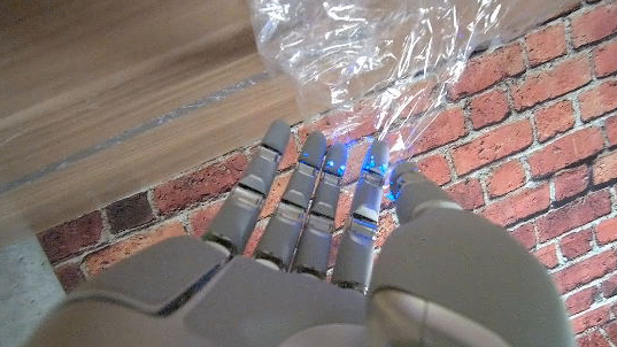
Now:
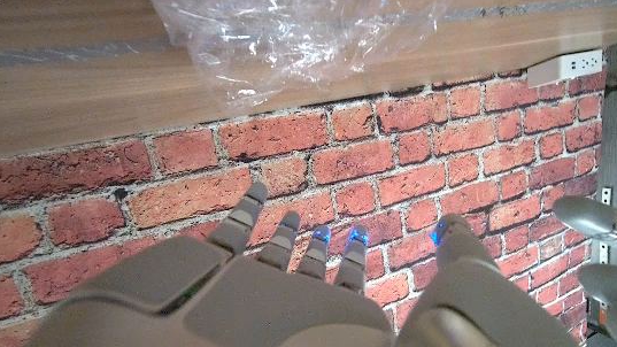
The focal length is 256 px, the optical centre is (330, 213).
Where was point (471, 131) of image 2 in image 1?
[559, 75]
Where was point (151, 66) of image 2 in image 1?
[262, 89]
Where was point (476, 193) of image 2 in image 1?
[573, 144]
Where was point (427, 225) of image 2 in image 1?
[514, 189]
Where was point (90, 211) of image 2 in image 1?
[215, 214]
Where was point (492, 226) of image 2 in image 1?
[597, 180]
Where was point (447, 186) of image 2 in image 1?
[535, 143]
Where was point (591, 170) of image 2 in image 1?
out of view
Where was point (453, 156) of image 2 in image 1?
[540, 108]
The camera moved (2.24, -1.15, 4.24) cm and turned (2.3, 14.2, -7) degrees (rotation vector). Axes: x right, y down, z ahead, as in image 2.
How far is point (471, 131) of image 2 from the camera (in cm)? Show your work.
Same point in image 1: (559, 75)
Lens distortion: small, but non-square pixels can throw off triangulation
Estimated depth ~ 59.1 cm
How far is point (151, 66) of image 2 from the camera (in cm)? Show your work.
Same point in image 1: (262, 89)
Lens distortion: small, but non-square pixels can throw off triangulation
Estimated depth ~ 19.9 cm
